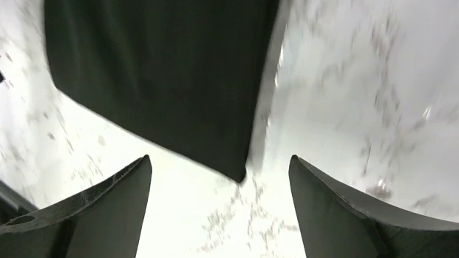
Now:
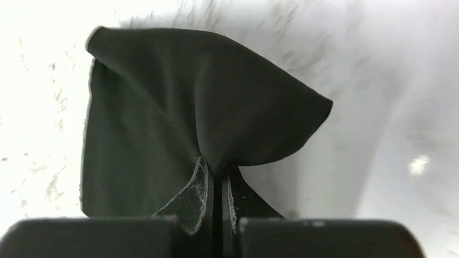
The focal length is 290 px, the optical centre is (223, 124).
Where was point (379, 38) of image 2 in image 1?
out of view
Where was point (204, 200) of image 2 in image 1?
on the gripper
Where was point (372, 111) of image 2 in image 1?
out of view
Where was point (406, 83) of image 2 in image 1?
out of view
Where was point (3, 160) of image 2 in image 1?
out of view
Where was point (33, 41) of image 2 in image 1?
out of view
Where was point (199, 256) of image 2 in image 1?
on the gripper
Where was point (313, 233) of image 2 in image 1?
on the gripper
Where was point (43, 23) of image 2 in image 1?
out of view
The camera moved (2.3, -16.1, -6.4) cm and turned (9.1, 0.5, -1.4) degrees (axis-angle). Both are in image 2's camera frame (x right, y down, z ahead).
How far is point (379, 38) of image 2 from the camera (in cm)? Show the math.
Same point in image 1: out of view, so can't triangulate
Estimated depth ≈ 16.3 cm
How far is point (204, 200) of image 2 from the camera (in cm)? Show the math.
Same point in image 1: it moves with the camera, so can't triangulate
Estimated depth ≈ 9.0 cm
